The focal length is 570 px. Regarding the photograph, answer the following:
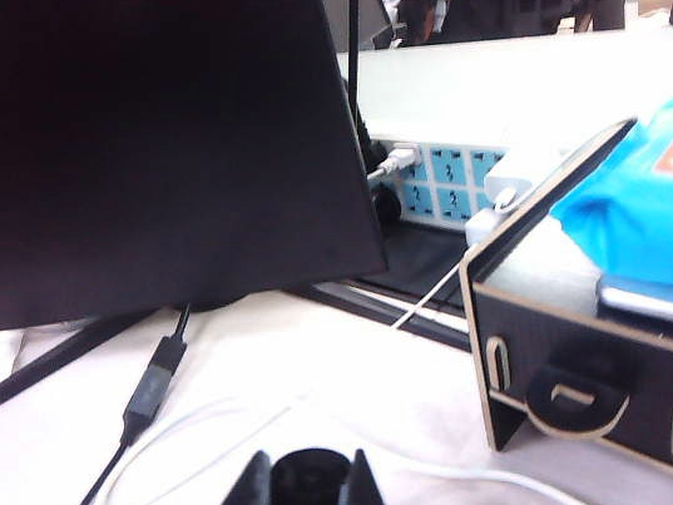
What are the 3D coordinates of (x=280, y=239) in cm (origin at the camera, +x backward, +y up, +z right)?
(-39.8, 0.9, -3.9)

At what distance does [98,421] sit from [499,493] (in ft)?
0.923

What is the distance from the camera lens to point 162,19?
33.2 centimetres

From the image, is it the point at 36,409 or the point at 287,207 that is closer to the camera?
the point at 287,207

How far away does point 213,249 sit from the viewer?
412 millimetres

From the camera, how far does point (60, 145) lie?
38.7 centimetres

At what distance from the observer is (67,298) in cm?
46.3

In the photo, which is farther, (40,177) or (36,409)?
(36,409)

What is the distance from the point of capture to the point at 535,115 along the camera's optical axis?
462mm

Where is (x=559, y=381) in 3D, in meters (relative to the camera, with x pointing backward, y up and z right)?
(-0.238, -0.055, 0.094)

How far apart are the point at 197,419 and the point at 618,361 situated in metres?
0.276

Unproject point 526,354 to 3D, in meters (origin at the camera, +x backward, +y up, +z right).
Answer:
(-0.251, -0.045, 0.085)

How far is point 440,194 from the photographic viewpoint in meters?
0.523

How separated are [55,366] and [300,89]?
0.323m

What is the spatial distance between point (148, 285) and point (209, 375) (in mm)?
83

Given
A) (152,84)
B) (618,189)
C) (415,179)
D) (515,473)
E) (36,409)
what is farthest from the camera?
(415,179)

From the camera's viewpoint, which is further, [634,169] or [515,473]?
[515,473]

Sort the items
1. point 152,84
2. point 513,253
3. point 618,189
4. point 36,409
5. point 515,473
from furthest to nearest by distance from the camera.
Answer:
point 36,409, point 152,84, point 515,473, point 513,253, point 618,189

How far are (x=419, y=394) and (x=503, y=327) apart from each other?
120 mm

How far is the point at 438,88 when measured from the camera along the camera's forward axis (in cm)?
54.6

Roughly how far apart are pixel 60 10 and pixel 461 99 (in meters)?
0.331

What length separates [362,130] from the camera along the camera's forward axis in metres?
0.525

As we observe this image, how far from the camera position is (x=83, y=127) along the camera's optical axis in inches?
14.83
